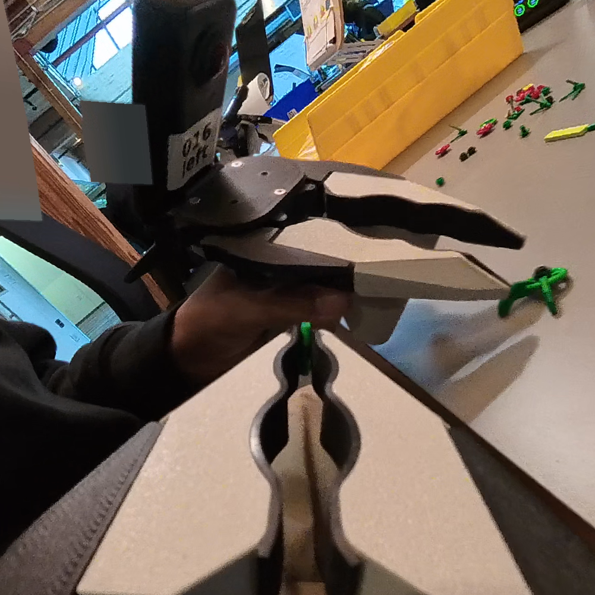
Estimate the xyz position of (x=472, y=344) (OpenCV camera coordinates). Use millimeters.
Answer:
(80, 23, 215)

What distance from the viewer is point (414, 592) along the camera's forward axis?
0.192 ft

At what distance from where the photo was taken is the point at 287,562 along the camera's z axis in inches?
9.31

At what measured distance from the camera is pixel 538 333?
193 mm

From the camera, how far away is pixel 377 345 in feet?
0.884

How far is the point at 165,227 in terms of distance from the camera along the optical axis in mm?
261

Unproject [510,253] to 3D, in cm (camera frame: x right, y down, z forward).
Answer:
(11.4, -2.0, 25.8)

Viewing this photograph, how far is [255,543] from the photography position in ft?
0.216

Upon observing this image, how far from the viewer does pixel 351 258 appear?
20.6cm

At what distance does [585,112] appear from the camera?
1.169 ft

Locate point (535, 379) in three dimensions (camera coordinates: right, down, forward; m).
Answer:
(0.089, 0.032, 0.173)

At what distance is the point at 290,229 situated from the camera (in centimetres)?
22.7
